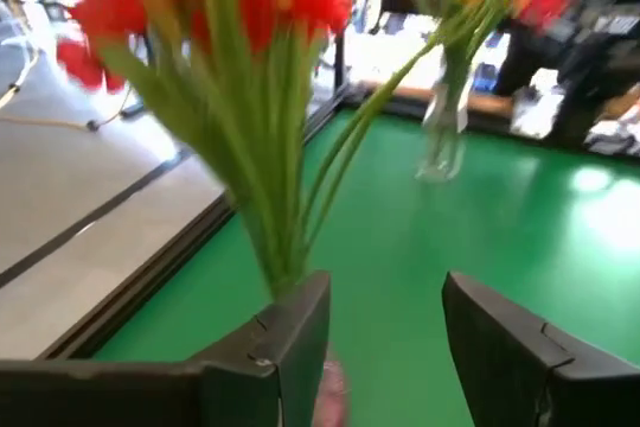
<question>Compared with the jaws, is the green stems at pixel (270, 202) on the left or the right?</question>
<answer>Going by the photo, left.</answer>
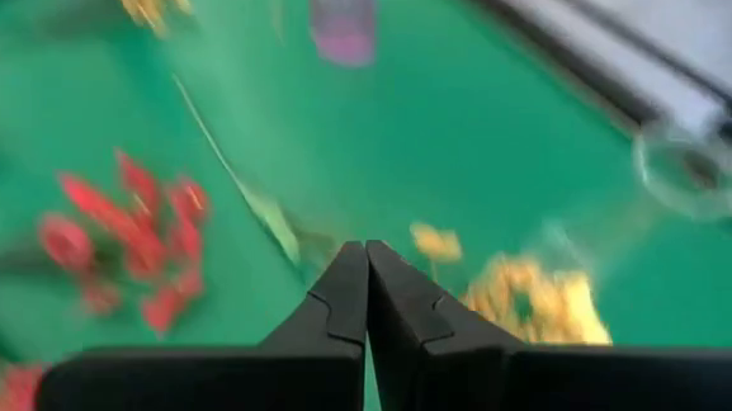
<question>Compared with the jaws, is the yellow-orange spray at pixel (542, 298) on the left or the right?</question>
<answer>Going by the photo, right.</answer>
